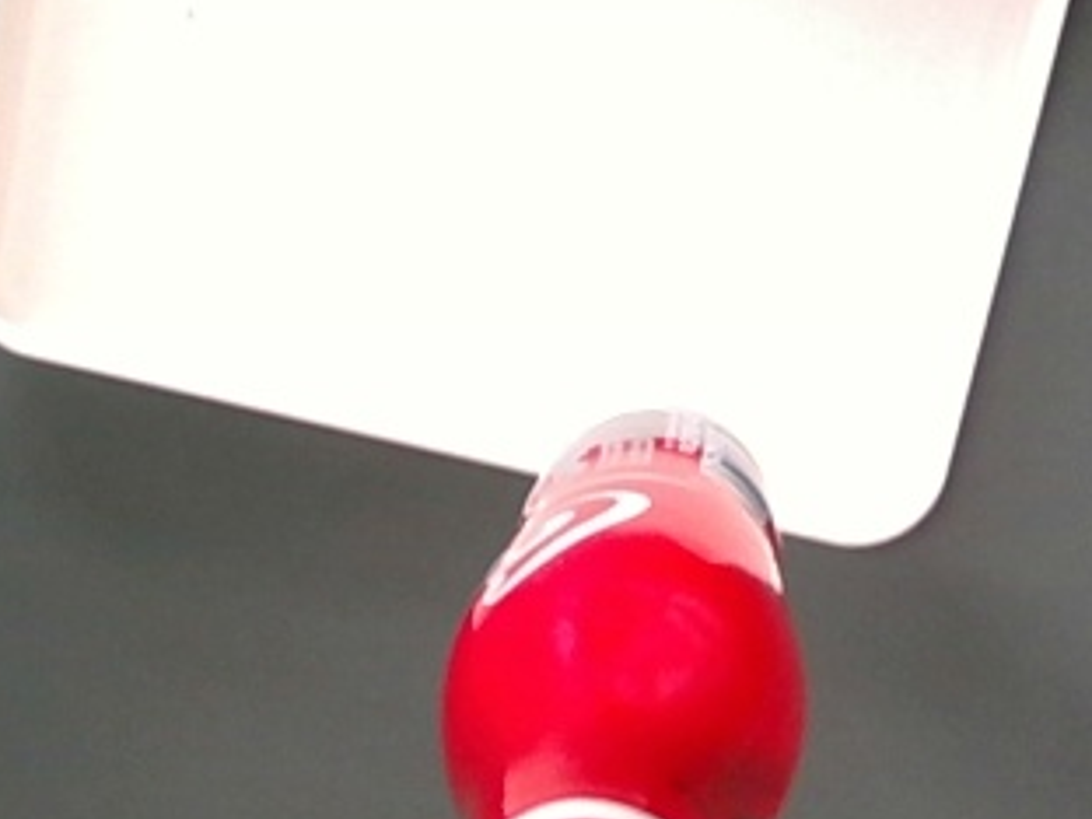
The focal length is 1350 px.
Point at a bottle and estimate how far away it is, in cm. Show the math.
Position in the image: (624, 698)
Edge pixels: (452, 781), (776, 812)
Apparent size = √((776 - 452)² + (812 - 781)²) = 325 px
True size ≈ 4.0 cm
Distance from the camera = focal length · true size / apparent size = 1350 · 4.0 / 325 = 16.6 cm
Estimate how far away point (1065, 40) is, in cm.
48.8
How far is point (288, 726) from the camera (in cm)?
53.2
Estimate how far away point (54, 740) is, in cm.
53.6
